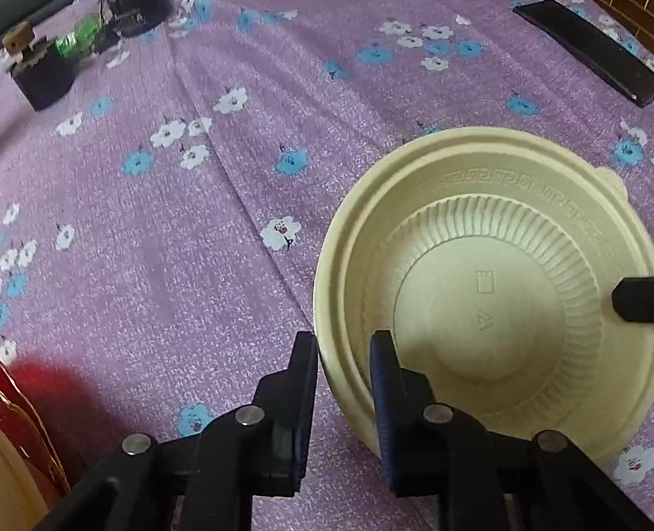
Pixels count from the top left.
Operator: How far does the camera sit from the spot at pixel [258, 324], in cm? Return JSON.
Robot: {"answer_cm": 17.2}
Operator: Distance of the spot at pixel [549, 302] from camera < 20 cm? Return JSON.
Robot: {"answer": true}
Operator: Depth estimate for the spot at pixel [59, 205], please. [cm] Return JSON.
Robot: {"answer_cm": 21.7}
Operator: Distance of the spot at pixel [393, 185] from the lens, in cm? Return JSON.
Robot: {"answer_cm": 14.1}
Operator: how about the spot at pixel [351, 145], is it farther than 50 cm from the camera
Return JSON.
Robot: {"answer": false}
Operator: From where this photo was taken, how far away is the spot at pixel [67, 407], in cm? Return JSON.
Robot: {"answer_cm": 15.7}
